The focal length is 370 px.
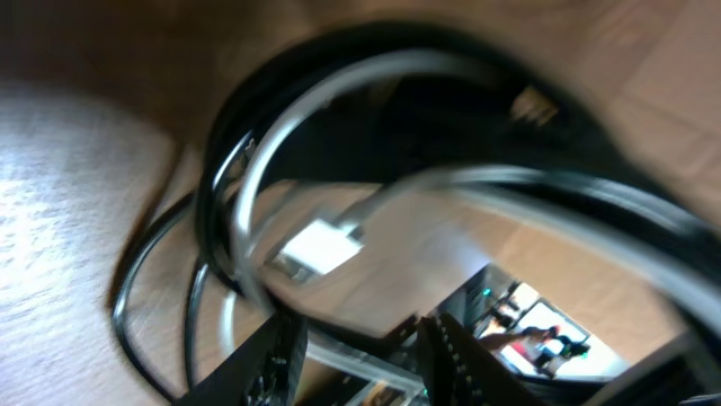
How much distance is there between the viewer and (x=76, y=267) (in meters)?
0.095

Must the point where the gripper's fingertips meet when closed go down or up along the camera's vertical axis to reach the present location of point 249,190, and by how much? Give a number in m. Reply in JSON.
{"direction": "up", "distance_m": 0.037}

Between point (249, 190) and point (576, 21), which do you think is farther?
point (576, 21)

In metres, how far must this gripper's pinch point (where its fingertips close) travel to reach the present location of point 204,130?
0.067

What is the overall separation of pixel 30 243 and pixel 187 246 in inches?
1.62

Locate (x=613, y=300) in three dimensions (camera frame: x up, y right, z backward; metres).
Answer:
(-0.177, 0.455, -0.660)

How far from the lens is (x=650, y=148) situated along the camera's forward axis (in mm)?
588

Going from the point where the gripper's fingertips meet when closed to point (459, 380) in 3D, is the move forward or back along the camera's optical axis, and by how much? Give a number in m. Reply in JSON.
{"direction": "back", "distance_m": 0.033}

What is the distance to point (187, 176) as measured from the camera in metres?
0.102

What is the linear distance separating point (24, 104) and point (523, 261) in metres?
0.810

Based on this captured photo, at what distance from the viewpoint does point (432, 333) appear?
0.080m

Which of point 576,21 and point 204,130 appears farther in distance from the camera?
point 576,21

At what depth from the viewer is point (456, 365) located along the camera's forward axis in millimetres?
66

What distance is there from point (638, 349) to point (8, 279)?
33.38 inches

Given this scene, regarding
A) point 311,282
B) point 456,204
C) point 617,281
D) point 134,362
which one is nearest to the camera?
point 134,362

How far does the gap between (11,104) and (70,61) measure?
0.012 metres

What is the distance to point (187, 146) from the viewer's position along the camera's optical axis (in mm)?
96

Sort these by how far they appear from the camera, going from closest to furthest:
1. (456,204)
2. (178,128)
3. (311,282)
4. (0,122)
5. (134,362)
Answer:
(0,122) < (178,128) < (134,362) < (311,282) < (456,204)

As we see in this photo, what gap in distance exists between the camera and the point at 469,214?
1.237ft

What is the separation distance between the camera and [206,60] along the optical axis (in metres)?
0.085

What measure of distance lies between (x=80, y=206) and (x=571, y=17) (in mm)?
275

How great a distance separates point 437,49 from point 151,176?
3.14 inches

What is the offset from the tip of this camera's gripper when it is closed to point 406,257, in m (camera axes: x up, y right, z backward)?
(-0.012, 0.037, -0.216)

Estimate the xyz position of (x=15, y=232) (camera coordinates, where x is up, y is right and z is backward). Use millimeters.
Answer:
(-6, -76, -79)

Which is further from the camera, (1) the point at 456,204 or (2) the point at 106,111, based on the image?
(1) the point at 456,204

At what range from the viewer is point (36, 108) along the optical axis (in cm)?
6.8

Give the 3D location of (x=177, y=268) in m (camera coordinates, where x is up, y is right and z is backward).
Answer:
(-0.022, -0.063, -0.123)
